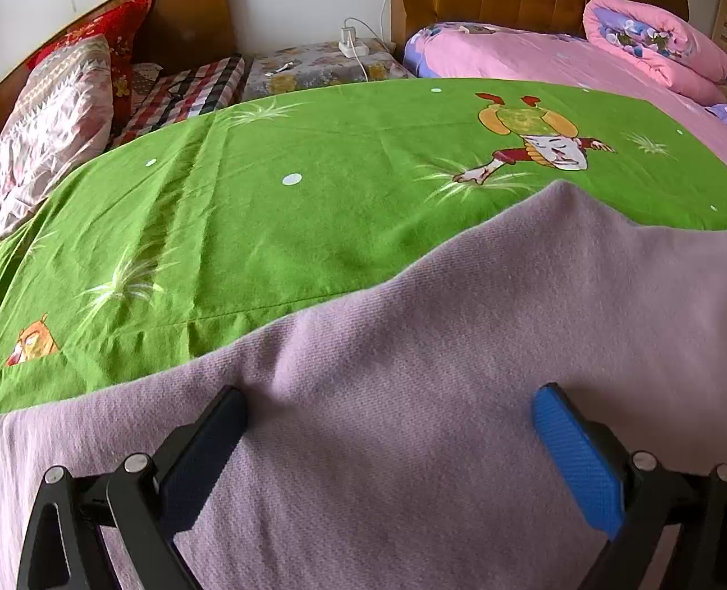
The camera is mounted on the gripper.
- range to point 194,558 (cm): 8
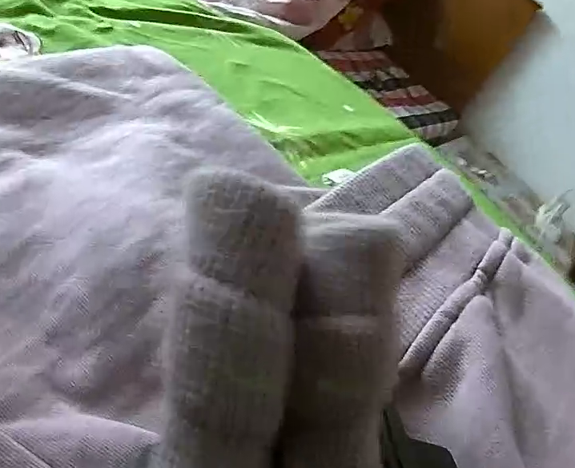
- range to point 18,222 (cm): 14
